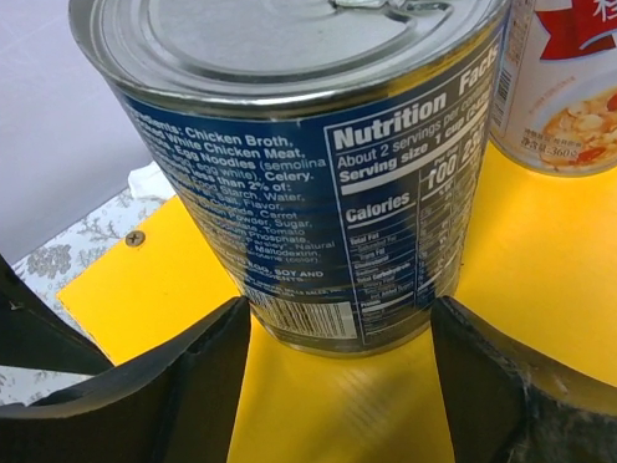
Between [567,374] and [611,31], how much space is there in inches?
4.21

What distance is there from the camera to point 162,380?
85 millimetres

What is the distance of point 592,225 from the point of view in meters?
0.17

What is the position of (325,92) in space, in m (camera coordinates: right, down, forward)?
(0.003, -0.020, 0.071)

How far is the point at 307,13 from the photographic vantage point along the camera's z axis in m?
0.08

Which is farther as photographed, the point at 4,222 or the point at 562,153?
the point at 4,222

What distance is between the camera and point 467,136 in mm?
93

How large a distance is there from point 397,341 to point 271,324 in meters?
0.04

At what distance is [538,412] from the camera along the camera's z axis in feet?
0.22

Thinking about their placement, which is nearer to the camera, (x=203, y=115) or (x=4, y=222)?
(x=203, y=115)

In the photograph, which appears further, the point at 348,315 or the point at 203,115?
the point at 348,315

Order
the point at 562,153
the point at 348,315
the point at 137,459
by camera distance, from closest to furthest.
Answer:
the point at 137,459
the point at 348,315
the point at 562,153

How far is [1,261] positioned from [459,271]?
243mm

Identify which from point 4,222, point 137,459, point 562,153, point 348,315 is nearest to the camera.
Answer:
point 137,459

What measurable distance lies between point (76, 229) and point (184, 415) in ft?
2.19

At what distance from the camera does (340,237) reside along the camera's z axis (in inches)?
3.98

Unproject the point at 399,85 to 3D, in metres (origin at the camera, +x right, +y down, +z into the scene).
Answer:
(0.014, -0.022, 0.073)

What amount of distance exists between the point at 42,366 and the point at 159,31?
0.28m

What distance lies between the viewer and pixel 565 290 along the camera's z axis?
0.530 feet

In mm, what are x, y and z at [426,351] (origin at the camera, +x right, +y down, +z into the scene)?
(39, 40, 158)

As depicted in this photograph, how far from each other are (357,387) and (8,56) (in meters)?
0.60

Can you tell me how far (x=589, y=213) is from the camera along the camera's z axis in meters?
0.18

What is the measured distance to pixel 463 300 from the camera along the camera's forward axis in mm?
166
